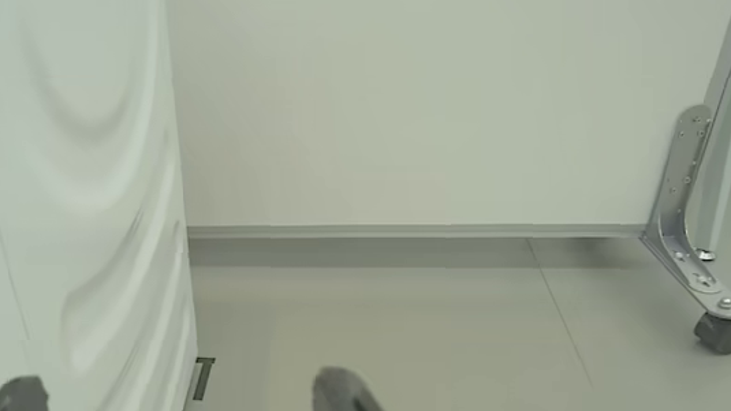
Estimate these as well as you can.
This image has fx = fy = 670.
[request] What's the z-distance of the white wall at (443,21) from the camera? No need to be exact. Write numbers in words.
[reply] eighty-one centimetres
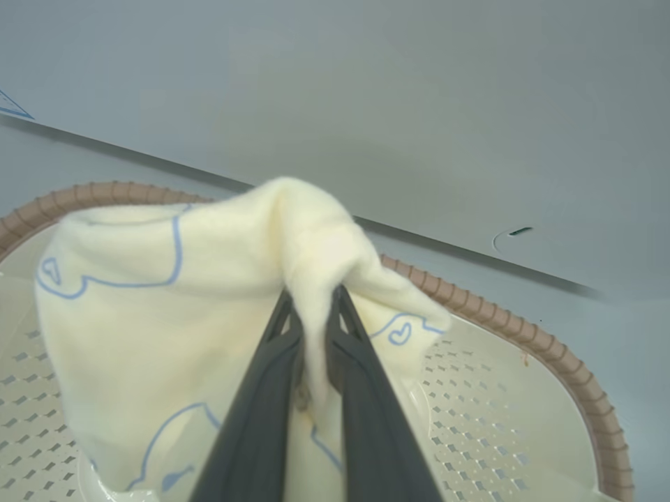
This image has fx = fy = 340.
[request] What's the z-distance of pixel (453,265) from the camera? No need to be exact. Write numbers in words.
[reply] thirty-one centimetres
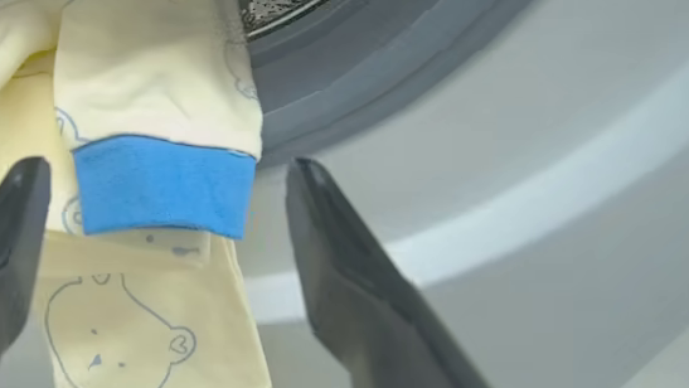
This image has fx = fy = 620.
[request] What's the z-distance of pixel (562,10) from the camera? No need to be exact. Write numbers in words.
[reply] twenty-two centimetres
